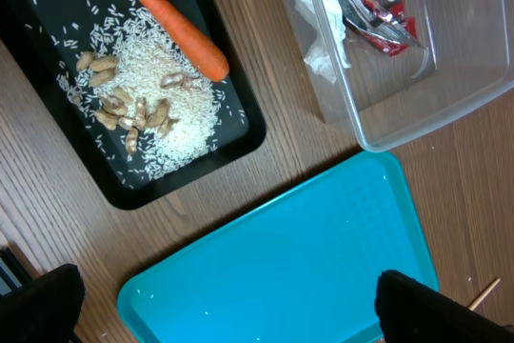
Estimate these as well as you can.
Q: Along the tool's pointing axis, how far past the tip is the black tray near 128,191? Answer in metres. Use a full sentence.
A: The along-axis distance from the fingertips to the black tray near 128,191 works out to 0.242 metres.
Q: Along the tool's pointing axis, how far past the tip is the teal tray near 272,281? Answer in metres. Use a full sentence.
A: The along-axis distance from the fingertips to the teal tray near 272,281 works out to 0.250 metres.
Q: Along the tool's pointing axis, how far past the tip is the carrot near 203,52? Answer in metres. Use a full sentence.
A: The along-axis distance from the fingertips to the carrot near 203,52 works out to 0.260 metres.
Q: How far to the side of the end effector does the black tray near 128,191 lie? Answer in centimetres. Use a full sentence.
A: To line the gripper up with the black tray near 128,191, it needs to move 11.8 centimetres to the left.
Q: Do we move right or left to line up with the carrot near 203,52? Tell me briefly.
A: The carrot near 203,52 lies to the gripper's left.
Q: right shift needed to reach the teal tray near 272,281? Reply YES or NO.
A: YES
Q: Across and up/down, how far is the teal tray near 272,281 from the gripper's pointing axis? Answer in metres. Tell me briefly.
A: You'd move 0.059 metres to the right and 0.255 metres down.
